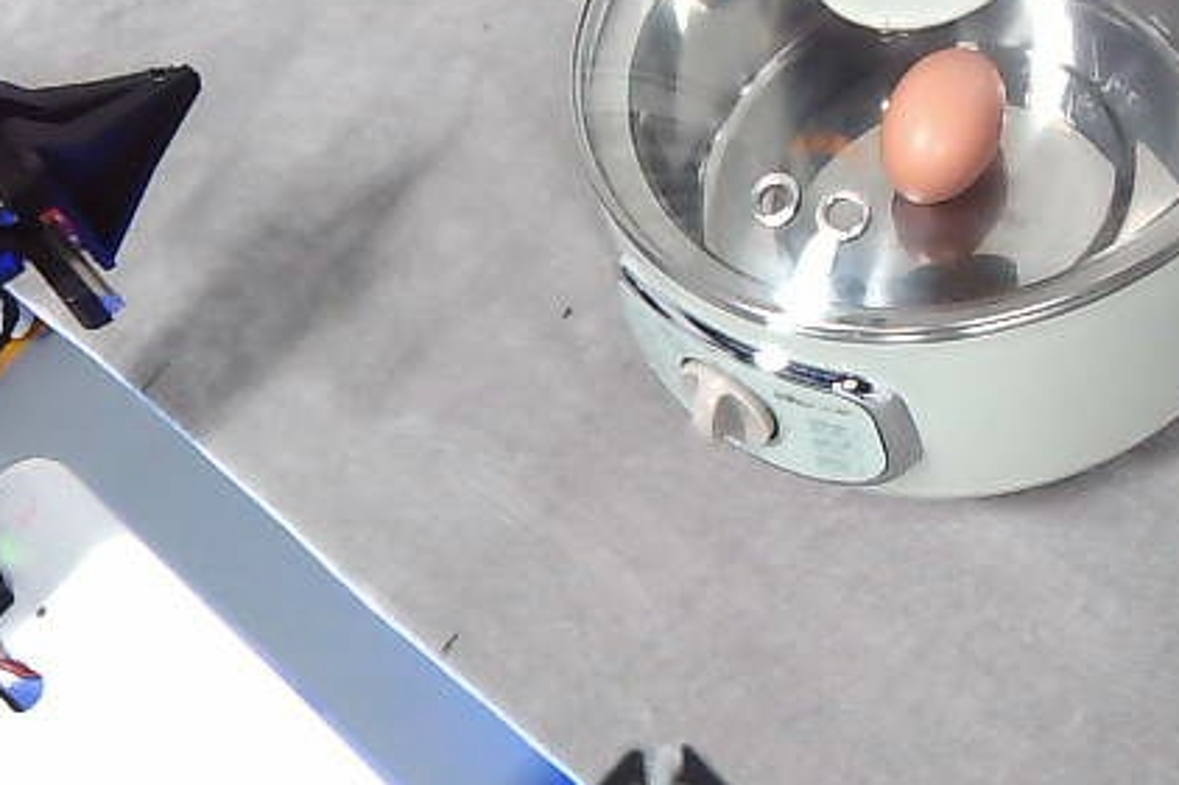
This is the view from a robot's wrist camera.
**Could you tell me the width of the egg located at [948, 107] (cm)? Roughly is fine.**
4 cm

